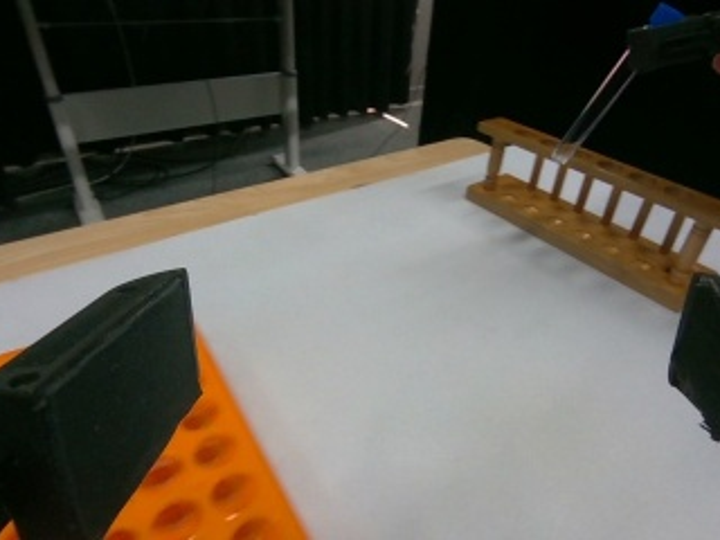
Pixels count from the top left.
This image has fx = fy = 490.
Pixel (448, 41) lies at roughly 56.6 in from the camera.
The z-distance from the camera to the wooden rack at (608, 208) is 18.1 in.
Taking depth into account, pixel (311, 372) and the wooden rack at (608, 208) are 13.1 in apart.
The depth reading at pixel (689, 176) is 37.6 in.
